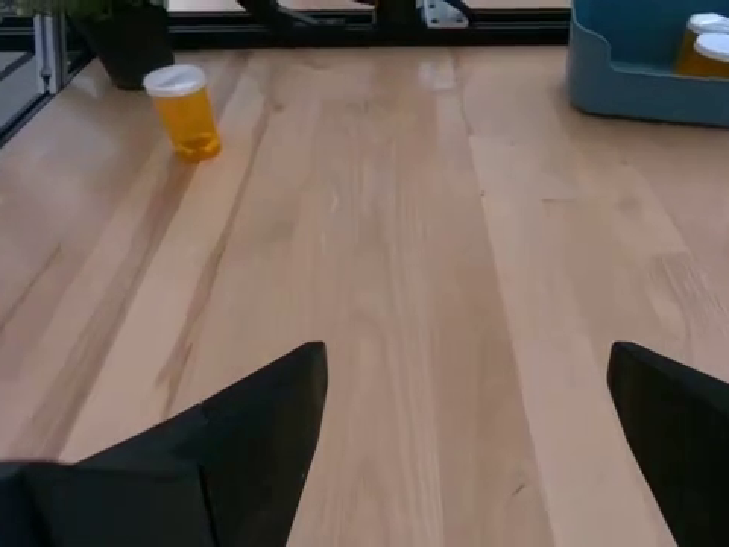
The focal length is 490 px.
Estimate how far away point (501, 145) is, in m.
0.437
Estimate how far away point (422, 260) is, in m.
0.335
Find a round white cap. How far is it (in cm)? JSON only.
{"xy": [706, 22], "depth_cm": 46.3}
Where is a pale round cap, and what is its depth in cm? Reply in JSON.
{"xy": [176, 81], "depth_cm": 38.0}
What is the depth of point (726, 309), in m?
0.306
